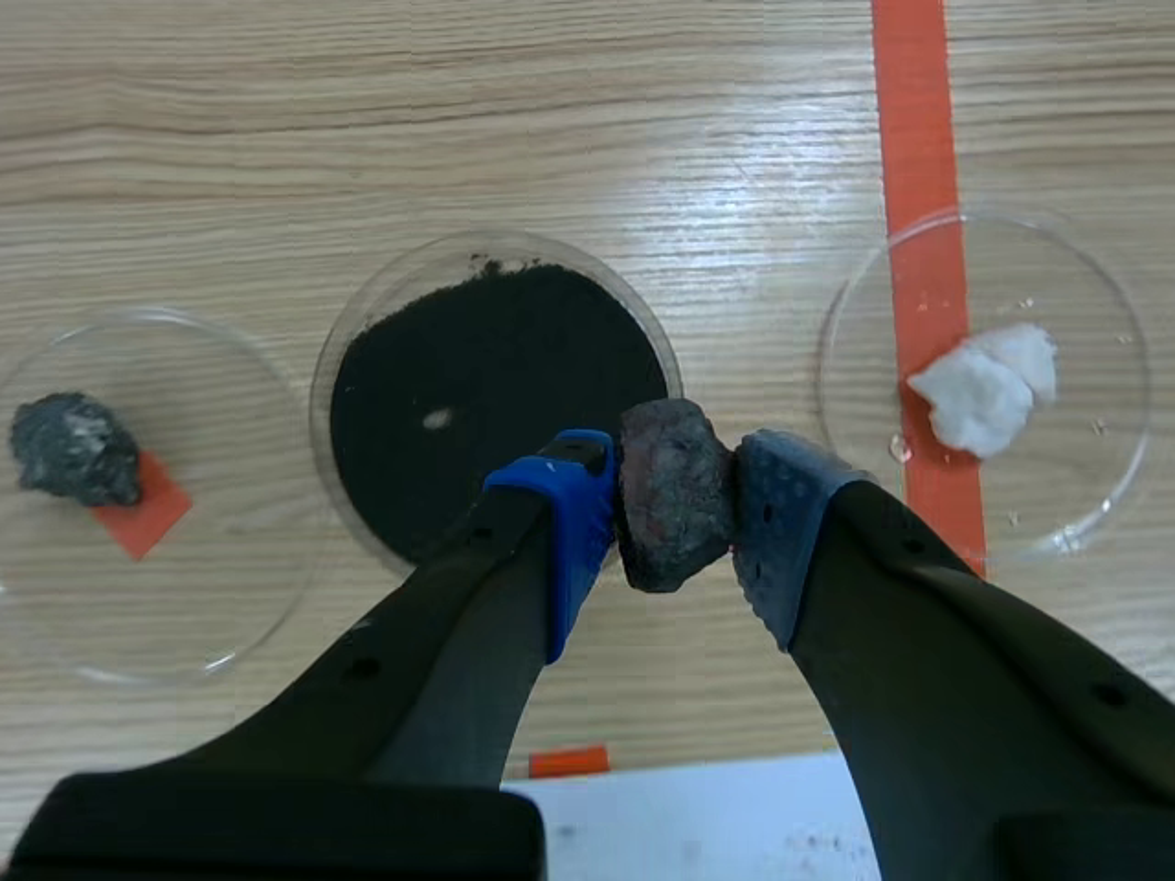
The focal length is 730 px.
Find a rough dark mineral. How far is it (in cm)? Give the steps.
Location: (70, 445)
Edges: (75, 393), (75, 498)
Span in the image = 498 − 393 = 105 px
Actual span ≈ 2.6 cm
Distance from the camera = focal length × actual span ÷ span in the image = 730 × 2.6 ÷ 105 = 18.1 cm
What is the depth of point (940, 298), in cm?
20.0
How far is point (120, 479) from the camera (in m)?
0.172
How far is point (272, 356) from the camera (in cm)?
19.0
